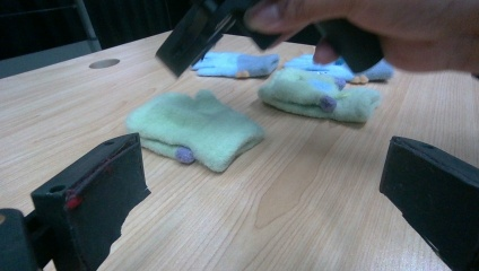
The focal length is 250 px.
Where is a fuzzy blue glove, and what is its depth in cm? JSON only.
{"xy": [380, 72], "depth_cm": 30.2}
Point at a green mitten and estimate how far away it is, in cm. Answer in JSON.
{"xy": [192, 129], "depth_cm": 20.5}
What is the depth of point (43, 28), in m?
1.36
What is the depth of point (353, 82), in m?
0.31
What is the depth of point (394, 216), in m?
0.15
